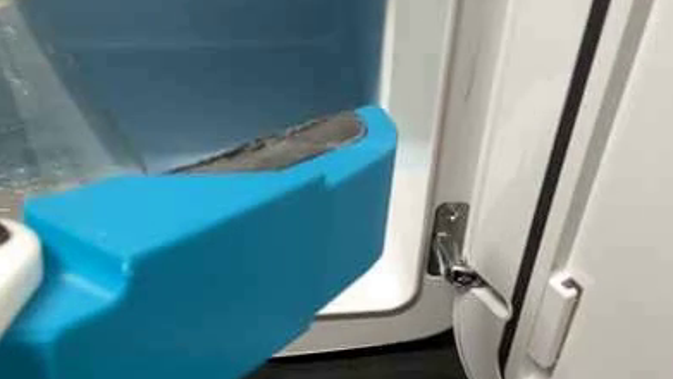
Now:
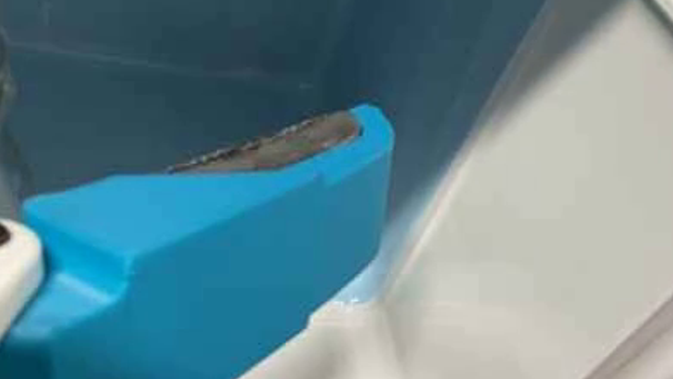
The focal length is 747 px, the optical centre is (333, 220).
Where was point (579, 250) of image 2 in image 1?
[427, 24]
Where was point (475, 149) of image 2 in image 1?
[390, 3]
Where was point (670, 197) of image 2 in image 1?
out of view
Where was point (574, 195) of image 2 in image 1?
out of view
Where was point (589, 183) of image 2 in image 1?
out of view
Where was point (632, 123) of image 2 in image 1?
out of view
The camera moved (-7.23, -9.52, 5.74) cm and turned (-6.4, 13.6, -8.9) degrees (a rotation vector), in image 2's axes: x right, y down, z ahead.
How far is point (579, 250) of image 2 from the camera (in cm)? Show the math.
In image 1: (427, 24)
Lens distortion: small
Without the rotation = (427, 24) rotated by (6.4, -13.6, 8.9) degrees = (286, -63)
Disparity in y = -63 - 250 = -313 px
Pixels from centre = -63 - 220 = -283 px
Depth = (focal length * move down - pixels from centre * move ahead) / disparity = (747 * (-9.52) - (-283) * 5.74) / (-313) = (-7111.44 - (-1624.42)) / (-313) = -5487.02 / (-313) = 17.5 cm
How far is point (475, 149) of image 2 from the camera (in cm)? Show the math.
In image 1: (390, 3)
Lens distortion: small
Without the rotation = (390, 3) rotated by (6.4, -13.6, 8.9) degrees = (252, -94)
Disparity in y = -94 - 149 = -243 px
Pixels from centre = -94 - 220 = -314 px
Depth = (focal length * move down - pixels from centre * move ahead) / disparity = (747 * (-9.52) - (-314) * 5.74) / (-243) = (-7111.44 - (-1802.36)) / (-243) = -5309.08 / (-243) = 21.8 cm
